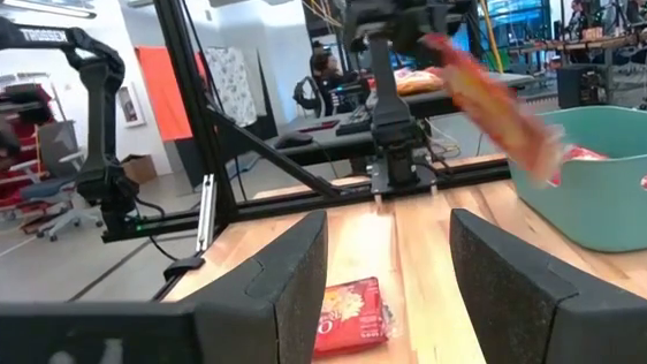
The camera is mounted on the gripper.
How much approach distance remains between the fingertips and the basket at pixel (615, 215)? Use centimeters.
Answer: 25.5 cm
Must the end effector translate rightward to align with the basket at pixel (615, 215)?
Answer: Yep
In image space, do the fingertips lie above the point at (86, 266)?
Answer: Yep
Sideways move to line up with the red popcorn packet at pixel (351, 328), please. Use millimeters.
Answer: Left 16 mm
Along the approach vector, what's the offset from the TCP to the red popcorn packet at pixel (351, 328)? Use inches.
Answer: 7.7 in
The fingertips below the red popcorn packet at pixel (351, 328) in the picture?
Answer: Nope
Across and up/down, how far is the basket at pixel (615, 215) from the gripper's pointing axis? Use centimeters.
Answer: Right 26.7 cm; down 14.3 cm
